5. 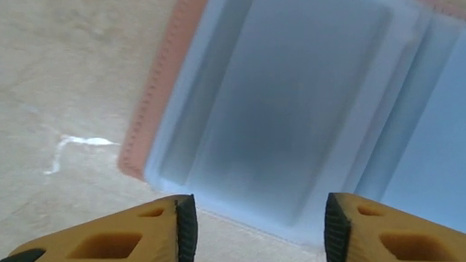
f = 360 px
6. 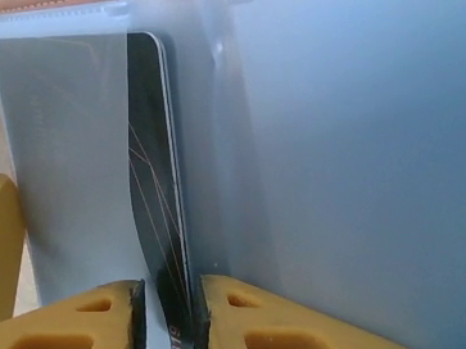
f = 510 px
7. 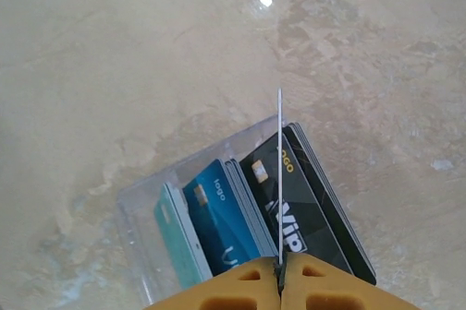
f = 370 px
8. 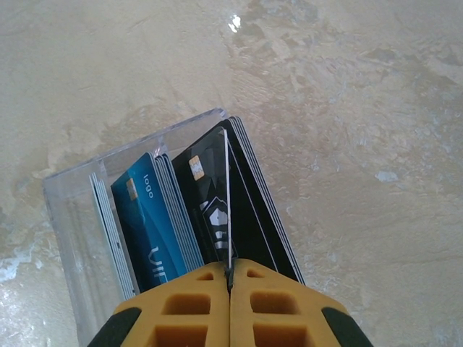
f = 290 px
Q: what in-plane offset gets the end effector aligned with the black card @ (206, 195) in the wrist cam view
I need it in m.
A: Left: 0.012 meters, up: 0.005 meters.
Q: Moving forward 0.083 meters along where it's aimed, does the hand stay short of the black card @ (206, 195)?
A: No.
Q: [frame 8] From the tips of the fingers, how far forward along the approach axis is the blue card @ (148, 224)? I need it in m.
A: 0.046 meters.
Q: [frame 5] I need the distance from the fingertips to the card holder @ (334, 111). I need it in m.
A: 0.055 meters.
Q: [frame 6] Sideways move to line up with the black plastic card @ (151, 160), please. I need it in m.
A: Left: 0.004 meters.
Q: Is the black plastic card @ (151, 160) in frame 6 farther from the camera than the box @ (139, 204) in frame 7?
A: No.
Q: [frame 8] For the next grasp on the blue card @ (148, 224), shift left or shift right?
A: Left.
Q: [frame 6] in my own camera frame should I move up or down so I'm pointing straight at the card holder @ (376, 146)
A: Up.
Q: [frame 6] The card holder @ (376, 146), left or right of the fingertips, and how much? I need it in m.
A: Right: 0.027 meters.
